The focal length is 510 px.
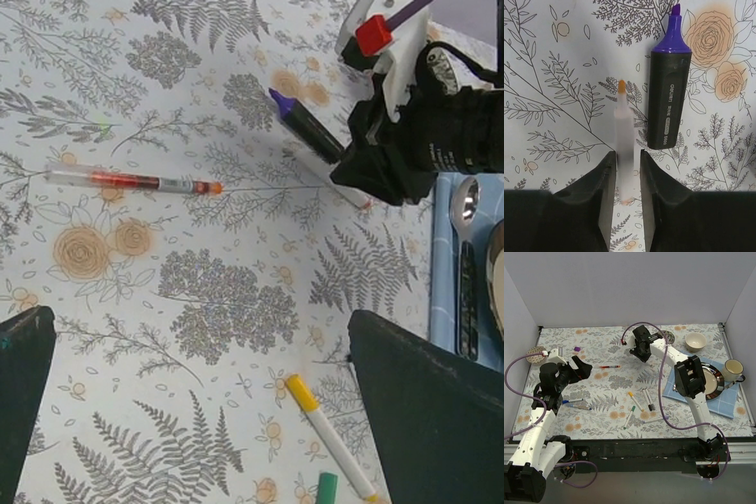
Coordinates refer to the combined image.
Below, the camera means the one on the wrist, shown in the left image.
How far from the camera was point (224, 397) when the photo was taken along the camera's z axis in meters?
0.375

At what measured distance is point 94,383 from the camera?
1.058 feet

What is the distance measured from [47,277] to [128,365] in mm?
82

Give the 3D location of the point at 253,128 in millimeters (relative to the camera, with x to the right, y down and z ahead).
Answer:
(1, -115, 475)

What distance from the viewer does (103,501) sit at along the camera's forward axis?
304 mm

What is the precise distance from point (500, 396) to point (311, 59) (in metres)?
0.524

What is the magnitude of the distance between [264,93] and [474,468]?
45.6 centimetres

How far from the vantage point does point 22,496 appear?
27.9 centimetres

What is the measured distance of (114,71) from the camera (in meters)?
0.405

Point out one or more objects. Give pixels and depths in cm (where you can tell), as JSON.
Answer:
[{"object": "yellow cap", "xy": [300, 392], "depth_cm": 40.7}, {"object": "clear red pen", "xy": [134, 181]}, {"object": "green cap", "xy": [325, 485], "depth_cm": 39.6}]

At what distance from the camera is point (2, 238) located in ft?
1.035

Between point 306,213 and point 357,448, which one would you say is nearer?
point 357,448

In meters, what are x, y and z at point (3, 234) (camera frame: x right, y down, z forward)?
(-0.163, -0.011, 0.317)

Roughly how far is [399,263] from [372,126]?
203 mm

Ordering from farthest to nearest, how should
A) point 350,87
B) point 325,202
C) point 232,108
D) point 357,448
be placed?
1. point 350,87
2. point 325,202
3. point 232,108
4. point 357,448

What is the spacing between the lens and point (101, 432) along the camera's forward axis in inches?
12.42

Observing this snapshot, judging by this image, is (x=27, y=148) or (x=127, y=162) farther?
(x=127, y=162)

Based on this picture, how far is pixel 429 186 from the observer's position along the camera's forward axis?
1.371 ft
